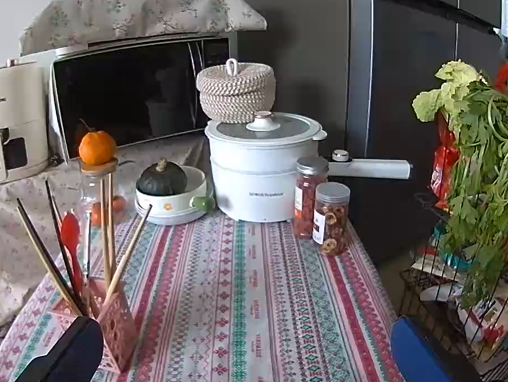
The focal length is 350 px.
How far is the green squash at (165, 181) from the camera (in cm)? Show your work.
Physical size ≈ 9.7 cm
Opposite edges: (143, 170), (184, 191)
Size in the image = √((184 - 143)² + (191 - 170)²) = 46 px
Distance = focal length · physical size / size in the image = 350 · 9.7 / 46 = 73.8 cm
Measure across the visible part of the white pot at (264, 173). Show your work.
Physical size ≈ 21.9 cm
Opposite edges: (262, 112), (279, 220)
Size in the image = √((279 - 262)² + (220 - 112)²) = 109 px
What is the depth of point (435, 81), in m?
0.816
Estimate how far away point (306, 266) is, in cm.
58.3
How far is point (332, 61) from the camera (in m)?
0.768
